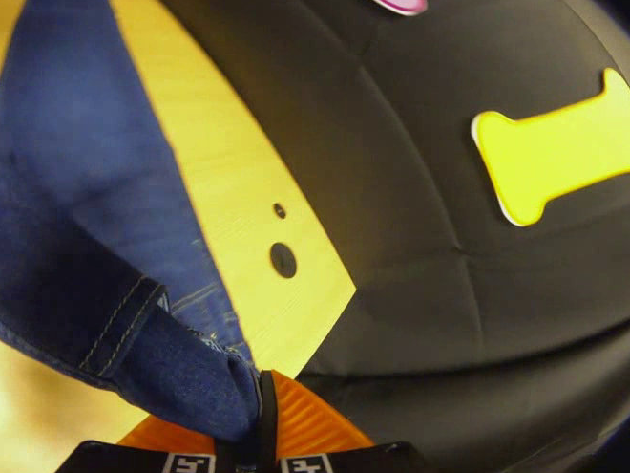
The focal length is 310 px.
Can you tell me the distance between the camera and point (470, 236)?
0.359m

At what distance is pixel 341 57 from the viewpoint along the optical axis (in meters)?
0.314

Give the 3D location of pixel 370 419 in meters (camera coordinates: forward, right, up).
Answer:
(0.475, 0.128, -0.381)

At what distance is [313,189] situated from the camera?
47.8cm

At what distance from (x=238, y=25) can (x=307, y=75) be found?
0.154 m

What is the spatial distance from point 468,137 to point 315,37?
0.226 meters

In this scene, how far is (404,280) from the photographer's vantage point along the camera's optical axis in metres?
0.468

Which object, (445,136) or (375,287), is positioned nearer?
(445,136)

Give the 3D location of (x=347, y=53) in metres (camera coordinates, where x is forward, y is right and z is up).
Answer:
(0.306, 0.054, 0.246)

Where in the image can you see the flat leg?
(88, 126)

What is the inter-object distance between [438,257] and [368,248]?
0.115 meters

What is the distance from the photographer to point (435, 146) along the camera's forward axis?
12.76 inches

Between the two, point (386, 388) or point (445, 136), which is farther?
point (386, 388)

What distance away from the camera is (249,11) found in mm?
321

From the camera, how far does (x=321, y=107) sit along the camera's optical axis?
0.376 metres

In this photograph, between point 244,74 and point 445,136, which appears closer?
point 445,136

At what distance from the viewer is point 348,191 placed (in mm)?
438

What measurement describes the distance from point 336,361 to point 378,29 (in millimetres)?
708
